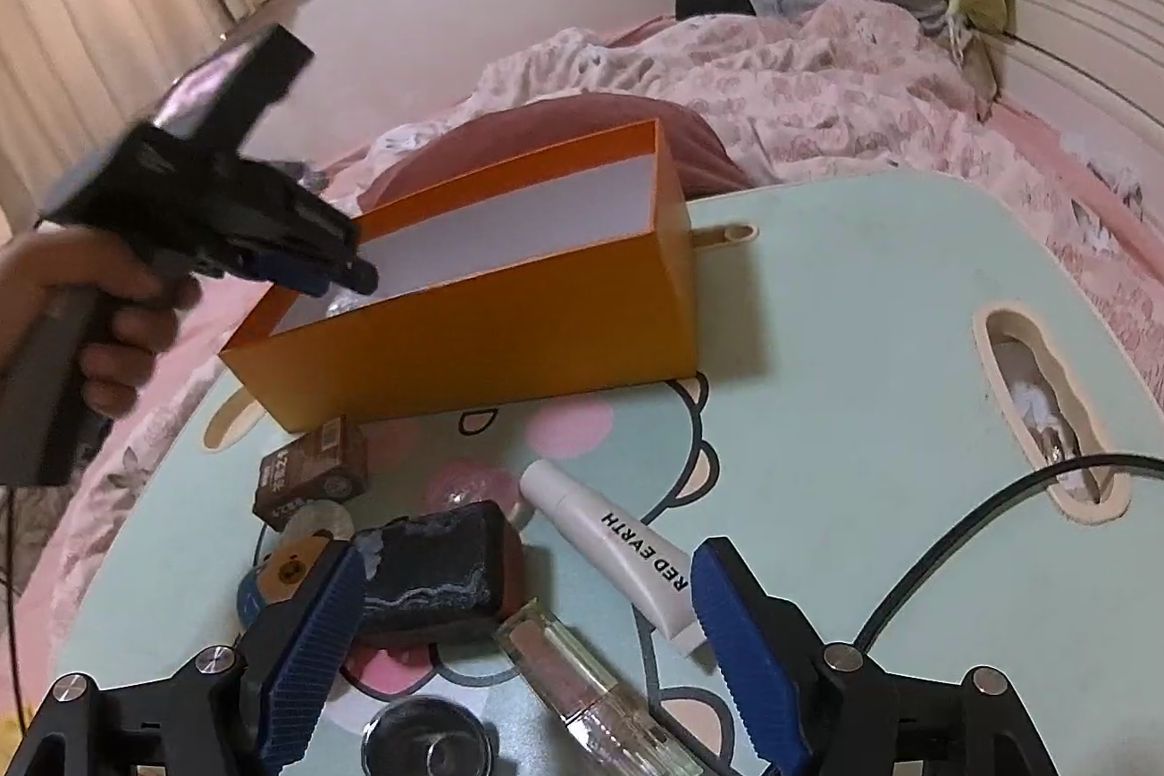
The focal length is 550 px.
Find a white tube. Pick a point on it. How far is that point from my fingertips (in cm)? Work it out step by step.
Where the fingertips would meet: at (531, 554), depth: about 12.9 cm
White tube: at (649, 570), depth: about 14.6 cm
Ahead = object depth - fingertip depth = 14.6 - 12.9 = 1.7 cm
Right of the fingertips: about 3.3 cm
Down from the fingertips: about 1.0 cm
Distance = sqrt(ahead^2 + right^2 + down^2) = sqrt(1.7^2 + 3.3^2 + 1.0^2) = 3.8 cm
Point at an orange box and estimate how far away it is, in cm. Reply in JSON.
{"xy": [535, 276], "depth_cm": 19.0}
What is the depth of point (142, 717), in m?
0.058
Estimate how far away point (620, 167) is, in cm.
27.3
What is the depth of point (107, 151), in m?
0.126
